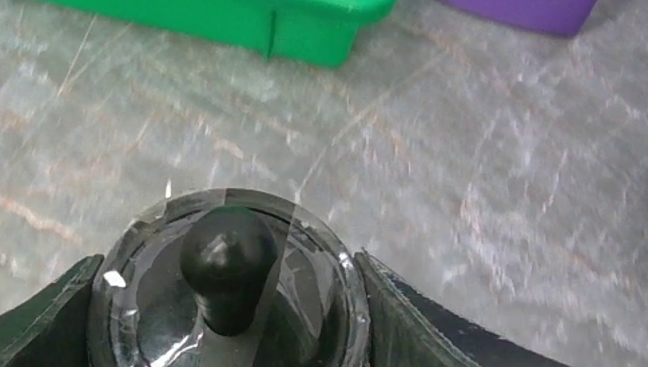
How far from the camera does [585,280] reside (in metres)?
0.26

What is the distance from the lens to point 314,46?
27.0cm

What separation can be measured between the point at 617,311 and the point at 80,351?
226mm

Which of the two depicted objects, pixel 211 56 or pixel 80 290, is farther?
pixel 211 56

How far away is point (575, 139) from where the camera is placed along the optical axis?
29.2cm

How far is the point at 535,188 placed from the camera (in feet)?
0.91

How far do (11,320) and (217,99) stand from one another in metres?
0.19

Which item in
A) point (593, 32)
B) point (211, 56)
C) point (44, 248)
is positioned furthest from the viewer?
point (593, 32)

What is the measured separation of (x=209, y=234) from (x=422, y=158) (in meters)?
0.20

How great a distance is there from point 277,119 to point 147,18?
0.270 feet

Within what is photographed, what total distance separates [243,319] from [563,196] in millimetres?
211

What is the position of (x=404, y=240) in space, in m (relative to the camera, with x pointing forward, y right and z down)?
(0.257, 0.034, 0.025)

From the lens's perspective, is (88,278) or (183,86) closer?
(88,278)

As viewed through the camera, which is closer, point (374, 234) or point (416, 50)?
point (374, 234)

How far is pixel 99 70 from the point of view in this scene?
273mm

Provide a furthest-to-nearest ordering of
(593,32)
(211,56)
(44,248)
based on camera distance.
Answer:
(593,32) > (211,56) > (44,248)

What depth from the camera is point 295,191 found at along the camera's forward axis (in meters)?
0.26

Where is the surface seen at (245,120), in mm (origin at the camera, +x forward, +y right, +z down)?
(272, -38, -30)

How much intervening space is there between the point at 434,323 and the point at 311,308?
0.03 m

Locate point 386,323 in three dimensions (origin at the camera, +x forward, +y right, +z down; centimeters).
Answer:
(11.5, 1.2, 2.7)

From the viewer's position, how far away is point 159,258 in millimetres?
118

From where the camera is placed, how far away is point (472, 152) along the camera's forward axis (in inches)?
11.06

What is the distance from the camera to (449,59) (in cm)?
30.3
